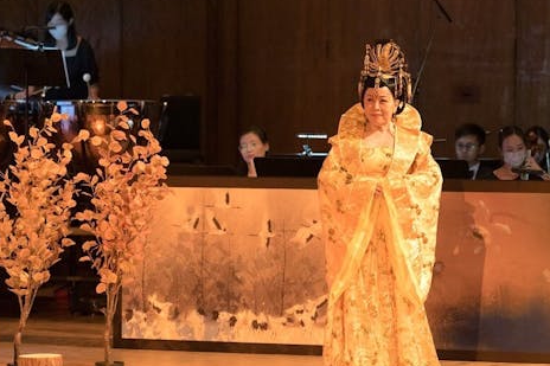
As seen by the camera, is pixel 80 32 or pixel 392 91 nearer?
pixel 392 91

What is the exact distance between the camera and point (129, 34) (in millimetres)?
21123

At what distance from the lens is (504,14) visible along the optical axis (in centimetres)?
1982

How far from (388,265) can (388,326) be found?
0.29 meters

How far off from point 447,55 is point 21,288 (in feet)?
27.5

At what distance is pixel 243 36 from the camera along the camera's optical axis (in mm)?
20739

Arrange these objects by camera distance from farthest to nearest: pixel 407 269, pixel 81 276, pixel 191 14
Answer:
pixel 191 14, pixel 81 276, pixel 407 269

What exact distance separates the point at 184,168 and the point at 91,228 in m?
4.72

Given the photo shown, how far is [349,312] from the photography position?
487 inches

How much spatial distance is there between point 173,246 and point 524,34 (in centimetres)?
592

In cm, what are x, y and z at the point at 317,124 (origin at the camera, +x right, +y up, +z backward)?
(33, 45, -2042)

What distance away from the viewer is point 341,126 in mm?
12667

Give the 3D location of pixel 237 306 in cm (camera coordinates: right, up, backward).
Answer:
(-20, -68, -1444)

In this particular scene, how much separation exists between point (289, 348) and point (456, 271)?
1.05 meters

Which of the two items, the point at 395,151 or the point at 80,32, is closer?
the point at 395,151

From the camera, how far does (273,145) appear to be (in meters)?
20.6

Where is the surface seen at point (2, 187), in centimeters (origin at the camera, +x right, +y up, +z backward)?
(-122, -2, -1178)

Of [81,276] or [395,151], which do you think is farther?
[81,276]

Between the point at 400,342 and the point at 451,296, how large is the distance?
161 cm

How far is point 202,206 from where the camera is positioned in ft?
47.5

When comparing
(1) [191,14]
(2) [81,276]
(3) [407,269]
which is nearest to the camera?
(3) [407,269]

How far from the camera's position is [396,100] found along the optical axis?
40.9 ft

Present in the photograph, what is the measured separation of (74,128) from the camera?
1643 cm
